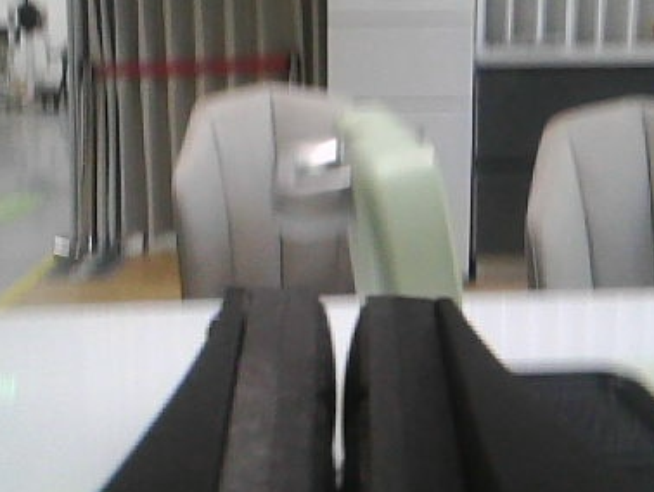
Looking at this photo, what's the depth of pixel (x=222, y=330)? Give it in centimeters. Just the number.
10.2
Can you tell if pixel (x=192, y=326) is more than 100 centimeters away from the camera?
No.
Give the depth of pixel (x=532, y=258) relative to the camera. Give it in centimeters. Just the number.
131.3
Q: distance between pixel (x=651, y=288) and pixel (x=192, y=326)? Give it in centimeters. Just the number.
86.9
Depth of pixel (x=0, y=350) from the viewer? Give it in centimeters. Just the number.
80.8
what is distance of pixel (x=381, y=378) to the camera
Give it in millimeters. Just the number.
97
